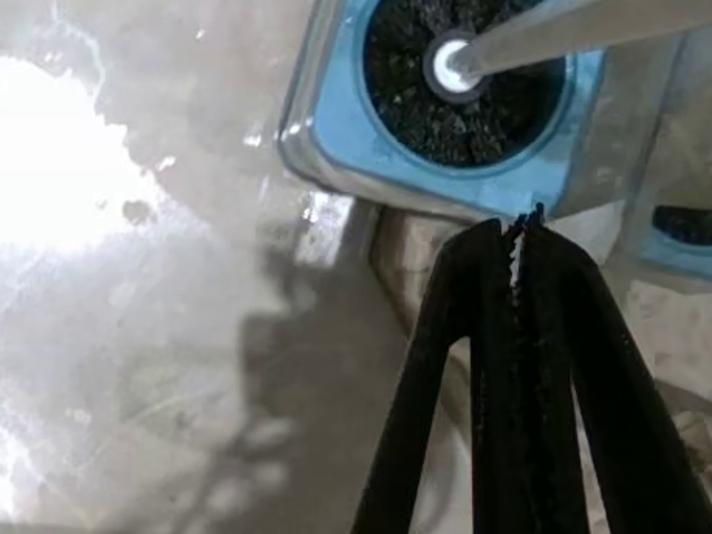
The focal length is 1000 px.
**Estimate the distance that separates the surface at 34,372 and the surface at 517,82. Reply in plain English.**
About 300 millimeters, straight-line.

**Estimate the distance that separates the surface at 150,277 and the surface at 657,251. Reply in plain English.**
About 298 millimeters, straight-line.

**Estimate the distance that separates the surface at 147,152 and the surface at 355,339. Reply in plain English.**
About 151 millimeters, straight-line.

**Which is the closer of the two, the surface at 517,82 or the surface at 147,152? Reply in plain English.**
The surface at 517,82 is nearer.

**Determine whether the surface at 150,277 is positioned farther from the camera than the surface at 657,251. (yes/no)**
Yes

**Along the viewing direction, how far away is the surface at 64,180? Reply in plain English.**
The camera is 525 millimeters from the surface at 64,180.

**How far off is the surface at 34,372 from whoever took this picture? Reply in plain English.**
Maybe 531 millimeters.

